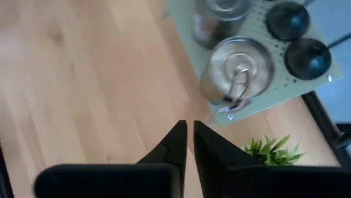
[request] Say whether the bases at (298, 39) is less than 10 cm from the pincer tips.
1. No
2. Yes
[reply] 1. No
